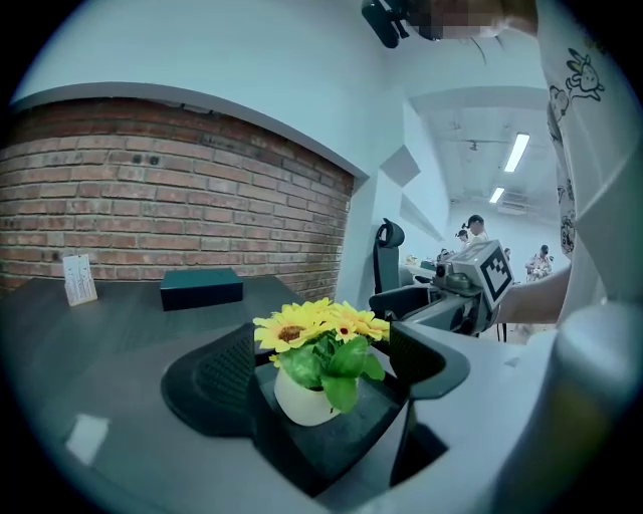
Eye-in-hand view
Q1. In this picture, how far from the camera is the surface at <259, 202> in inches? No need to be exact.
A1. 24 inches

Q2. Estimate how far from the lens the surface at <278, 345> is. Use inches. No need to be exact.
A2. 5 inches

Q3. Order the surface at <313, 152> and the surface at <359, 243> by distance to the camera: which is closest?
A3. The surface at <313, 152>

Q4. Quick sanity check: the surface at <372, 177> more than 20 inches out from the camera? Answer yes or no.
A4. Yes

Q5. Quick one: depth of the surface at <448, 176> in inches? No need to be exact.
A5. 115 inches

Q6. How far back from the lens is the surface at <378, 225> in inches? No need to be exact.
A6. 37 inches

